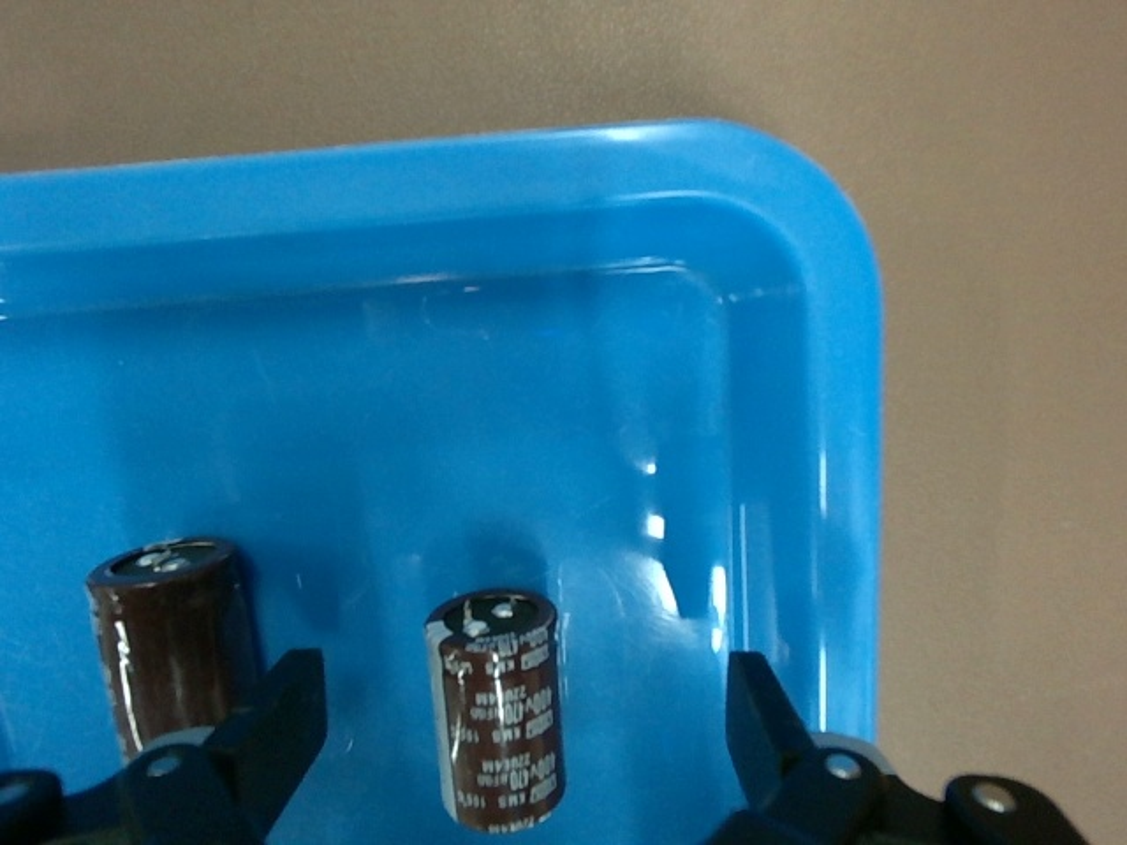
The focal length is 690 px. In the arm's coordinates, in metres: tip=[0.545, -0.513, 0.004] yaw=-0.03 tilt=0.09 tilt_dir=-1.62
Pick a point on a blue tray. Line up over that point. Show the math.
Blue tray: at (569, 365)
Going straight down, the gripper lands at: (526, 688)
Offset right in the image ~ 0.012 m
Offset up in the image ~ 0.076 m
Image right, in the arm's axes = (cos(yaw), sin(yaw)) = (cos(-0.03), sin(-0.03)) = (1.000, -0.030)
Image up, in the arm's axes = (-sin(yaw), cos(yaw)) = (0.030, 1.000)
Move = offset right * image right + offset up * image up = 0.012 * (1.000, -0.030) + 0.076 * (0.030, 1.000) = (0.014, 0.076) m
Target = tip + move = (0.545, -0.513) + (0.014, 0.076) = (0.559, -0.437) m
Distance to move = sqrt(0.014**2 + 0.076**2) = 0.077 m
Lined up to begin with (within 0.02 m)? 0.077 >= 0.02, so no
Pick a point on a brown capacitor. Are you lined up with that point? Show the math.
Brown capacitor: at (166, 599)
Going straight down, the gripper lands at: (526, 688)
Offset right in the image ~ -0.075 m
Offset up in the image ~ 0.031 m
Image right, in the arm's axes = (cos(yaw), sin(yaw)) = (cos(-0.03), sin(-0.03)) = (1.000, -0.030)
Image up, in the arm's axes = (-sin(yaw), cos(yaw)) = (0.030, 1.000)
Move = offset right * image right + offset up * image up = -0.075 * (1.000, -0.030) + 0.031 * (0.030, 1.000) = (-0.074, 0.033) m
Target = tip + move = (0.545, -0.513) + (-0.074, 0.033) = (0.471, -0.480) m
Distance to move = sqrt((-0.074)**2 + 0.033**2) = 0.081 m
Lined up (within 0.02 m)? 0.081 >= 0.02, so no
